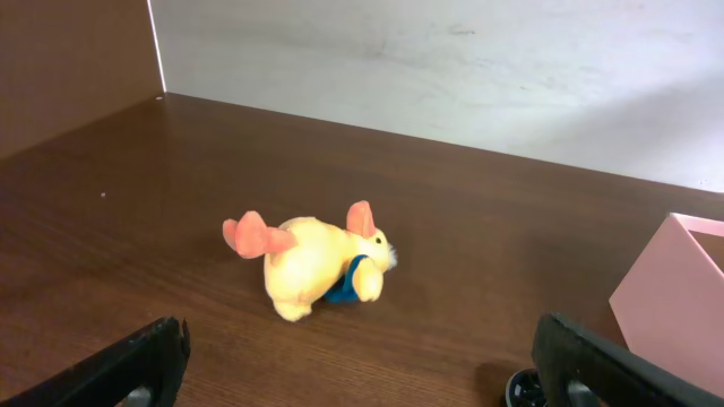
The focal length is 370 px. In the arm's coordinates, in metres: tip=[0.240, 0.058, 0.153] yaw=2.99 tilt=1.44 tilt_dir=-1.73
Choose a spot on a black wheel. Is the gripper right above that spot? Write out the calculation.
Black wheel: pixel (523, 388)
Going straight down, the gripper lands: below the image
Error right in the image ≈ 0.116 m
Error up in the image ≈ 0.070 m
Image right, in the arm's axes = (cos(yaw), sin(yaw)) = (cos(2.99), sin(2.99)) = (-0.989, 0.151)
Image up, in the arm's axes = (-sin(yaw), cos(yaw)) = (-0.151, -0.989)
Move = error right · image right + error up · image up = 0.116 · (-0.989, 0.151) + 0.070 · (-0.151, -0.989) = (-0.125, -0.052) m
Target = tip + move = (0.240, 0.058) + (-0.125, -0.052) = (0.115, 0.006) m
Distance to move = √((-0.125)² + (-0.052)²) = 0.135 m
Lined up (within 0.02 m)? 0.135 ≥ 0.02, so no
